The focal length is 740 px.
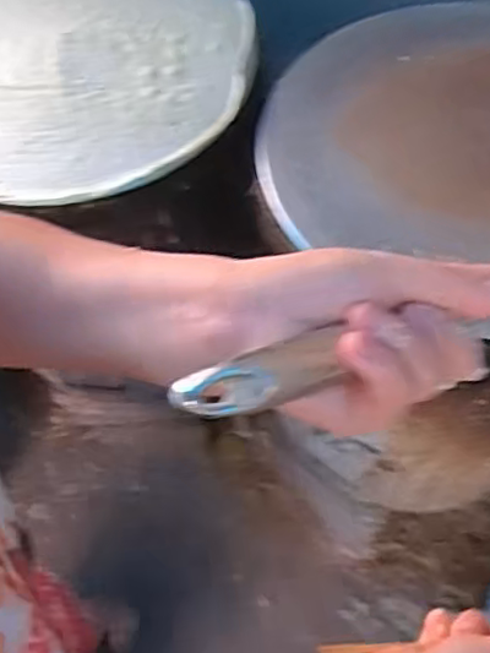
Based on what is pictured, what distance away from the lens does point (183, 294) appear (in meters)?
0.313

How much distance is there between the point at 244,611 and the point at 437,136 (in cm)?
99.4

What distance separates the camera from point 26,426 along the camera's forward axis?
1.460 metres

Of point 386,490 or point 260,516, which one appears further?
point 260,516

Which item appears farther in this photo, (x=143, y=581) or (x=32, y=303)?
(x=143, y=581)

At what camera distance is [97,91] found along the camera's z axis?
0.683 m

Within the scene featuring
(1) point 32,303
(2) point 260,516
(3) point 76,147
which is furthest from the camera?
(2) point 260,516

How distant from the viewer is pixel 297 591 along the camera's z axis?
4.471 feet

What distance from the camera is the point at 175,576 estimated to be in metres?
1.417

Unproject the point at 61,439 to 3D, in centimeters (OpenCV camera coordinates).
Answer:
(-36.1, 21.9, 146.5)

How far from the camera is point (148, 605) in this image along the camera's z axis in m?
1.409

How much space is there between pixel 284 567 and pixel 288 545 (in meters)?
0.038

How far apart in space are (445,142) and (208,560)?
98.5cm

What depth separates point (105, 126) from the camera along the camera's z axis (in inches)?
26.25

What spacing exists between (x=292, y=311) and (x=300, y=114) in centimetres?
42.4

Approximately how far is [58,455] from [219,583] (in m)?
0.386

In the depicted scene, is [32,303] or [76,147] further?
[76,147]

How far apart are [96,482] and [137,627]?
0.875 ft

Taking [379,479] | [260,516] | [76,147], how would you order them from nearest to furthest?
[76,147] < [379,479] < [260,516]

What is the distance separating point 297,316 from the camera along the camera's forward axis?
0.982 ft

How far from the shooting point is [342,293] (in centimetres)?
29.9

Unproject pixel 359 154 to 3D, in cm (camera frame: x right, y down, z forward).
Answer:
(10.2, -15.4, 65.8)

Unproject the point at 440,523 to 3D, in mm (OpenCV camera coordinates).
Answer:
(346, 347, 1422)
